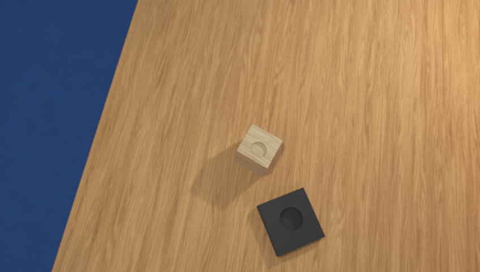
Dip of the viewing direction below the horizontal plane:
71 deg
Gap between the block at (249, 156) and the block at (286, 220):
5.3 cm
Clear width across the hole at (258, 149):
3.3 cm
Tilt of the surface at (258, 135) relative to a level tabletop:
0 deg
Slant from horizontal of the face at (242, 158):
90 deg
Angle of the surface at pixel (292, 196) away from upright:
90 deg
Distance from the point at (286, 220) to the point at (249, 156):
16.1 cm
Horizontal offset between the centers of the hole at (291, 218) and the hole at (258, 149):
14.5 cm
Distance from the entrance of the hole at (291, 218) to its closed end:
2.0 cm
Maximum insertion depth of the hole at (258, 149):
0.6 cm
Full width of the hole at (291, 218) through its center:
4.8 cm
